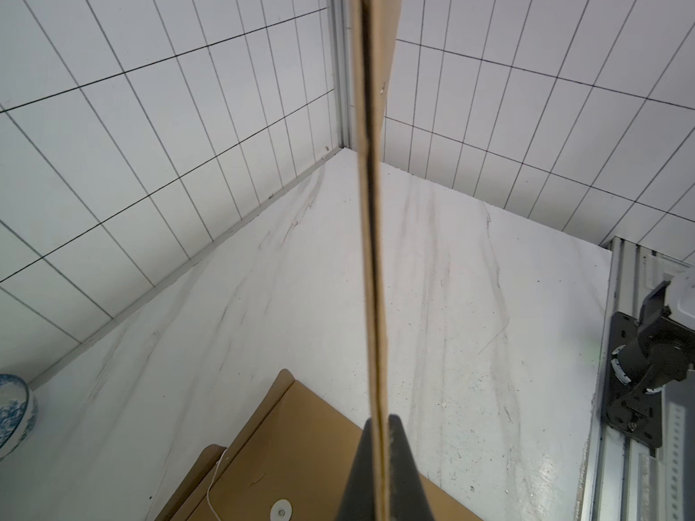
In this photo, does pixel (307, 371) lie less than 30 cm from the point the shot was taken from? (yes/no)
no

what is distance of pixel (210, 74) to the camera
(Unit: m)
approximately 0.519 m

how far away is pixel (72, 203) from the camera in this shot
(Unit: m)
approximately 0.447 m

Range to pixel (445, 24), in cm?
approximately 56.8 cm

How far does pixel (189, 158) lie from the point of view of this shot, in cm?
approximately 54.9 cm

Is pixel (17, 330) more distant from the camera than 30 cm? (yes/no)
yes

